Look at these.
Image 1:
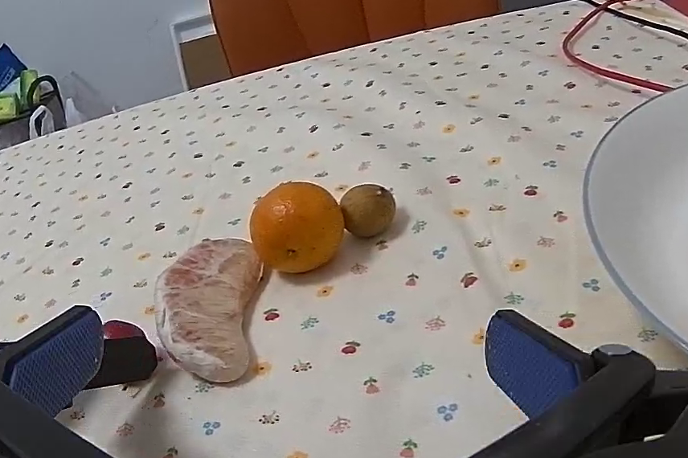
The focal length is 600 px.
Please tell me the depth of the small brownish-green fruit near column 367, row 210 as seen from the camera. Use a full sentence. The small brownish-green fruit near column 367, row 210 lies at roughly 28.3 cm from the camera.
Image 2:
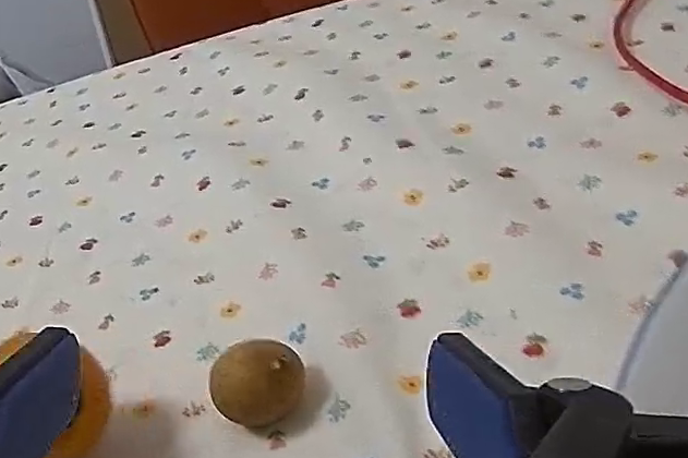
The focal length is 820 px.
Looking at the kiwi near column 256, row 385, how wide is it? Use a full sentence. To fit around the kiwi near column 256, row 385, the fingers should spread 2.9 cm.
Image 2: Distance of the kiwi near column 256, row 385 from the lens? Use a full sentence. The kiwi near column 256, row 385 sits 22.5 cm from the camera.
